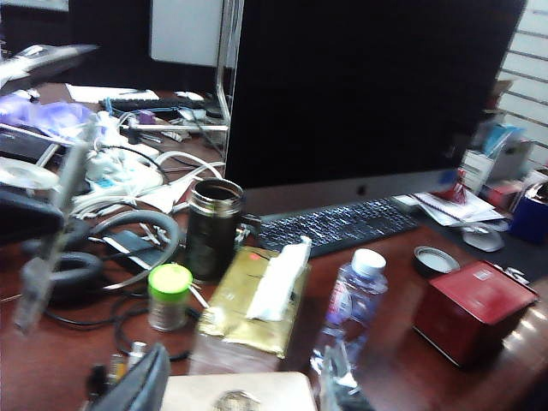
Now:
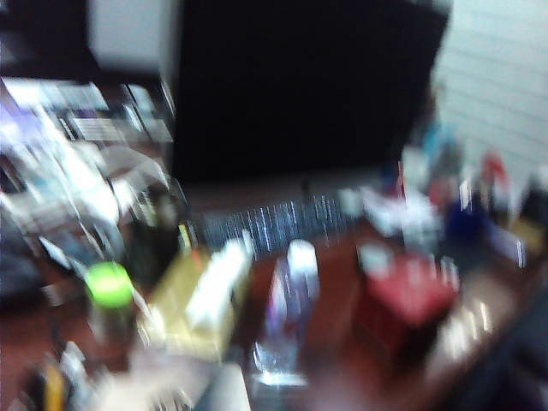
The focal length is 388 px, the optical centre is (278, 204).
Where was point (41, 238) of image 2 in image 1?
[105, 238]
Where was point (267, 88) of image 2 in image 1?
[325, 88]
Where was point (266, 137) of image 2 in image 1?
[323, 138]
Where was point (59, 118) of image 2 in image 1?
[121, 124]
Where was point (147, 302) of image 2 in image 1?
[208, 301]
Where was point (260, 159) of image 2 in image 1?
[316, 161]
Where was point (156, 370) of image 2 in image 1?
[218, 369]
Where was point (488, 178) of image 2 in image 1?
out of view
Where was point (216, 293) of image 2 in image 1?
[278, 293]
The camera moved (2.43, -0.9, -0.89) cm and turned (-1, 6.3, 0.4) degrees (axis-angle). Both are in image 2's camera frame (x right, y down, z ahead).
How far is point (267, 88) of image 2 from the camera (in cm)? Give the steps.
Same point in image 1: (325, 88)
Lens distortion: small
Corrected for the turn = (325, 88) rotated by (1, -6.3, -0.4) degrees = (281, 81)
Disparity in x = 281 - 267 = 14 px
Pixels from centre = 281 - 278 = 3 px
Depth = (focal length * move right - pixels from centre * move ahead) / disparity = (388 * 2.43 - 3 * (-0.89)) / 14 = (942.84 - (-2.67)) / 14 = 945.51 / 14 = 67.5 cm
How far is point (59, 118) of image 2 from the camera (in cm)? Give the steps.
Same point in image 1: (121, 124)
Lens distortion: small
Corrected for the turn = (121, 124) rotated by (1, -6.3, -0.4) degrees = (67, 114)
Disparity in x = 67 - 59 = 8 px, too small to triangulate
Depth ~ 98.7 cm
